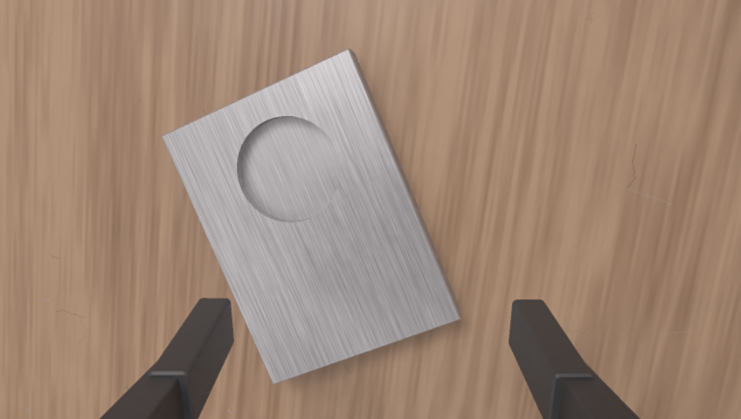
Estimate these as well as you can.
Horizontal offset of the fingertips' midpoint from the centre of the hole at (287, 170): 2 inches
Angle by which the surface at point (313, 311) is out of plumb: 90°
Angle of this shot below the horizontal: 79°
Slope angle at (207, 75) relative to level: 0°
